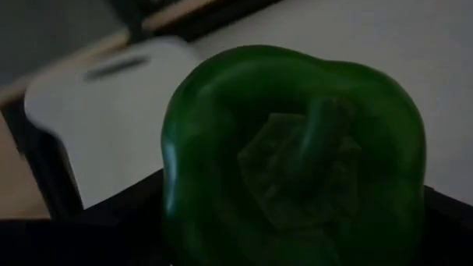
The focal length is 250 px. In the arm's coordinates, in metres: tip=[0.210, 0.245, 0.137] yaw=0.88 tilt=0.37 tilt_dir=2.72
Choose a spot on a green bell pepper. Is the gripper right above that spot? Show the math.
Green bell pepper: at (292, 164)
Going straight down, the gripper lands at: (274, 172)
Gap right in the image: about 0.005 m
Gap up in the image: about 0.010 m
Image right, in the arm's axes = (cos(yaw), sin(yaw)) = (cos(0.88), sin(0.88)) = (0.637, 0.771)
Image up, in the arm's axes = (-sin(yaw), cos(yaw)) = (-0.771, 0.637)
Move = gap right * image right + gap up * image up = 0.005 * (0.637, 0.771) + 0.010 * (-0.771, 0.637) = (-0.005, 0.010) m
Target = tip + move = (0.210, 0.245) + (-0.005, 0.010) = (0.205, 0.255) m
Distance to move = sqrt((-0.005)^2 + 0.010^2) = 0.011 m
Lined up (within 0.02 m)? 0.011 < 0.02, so yes
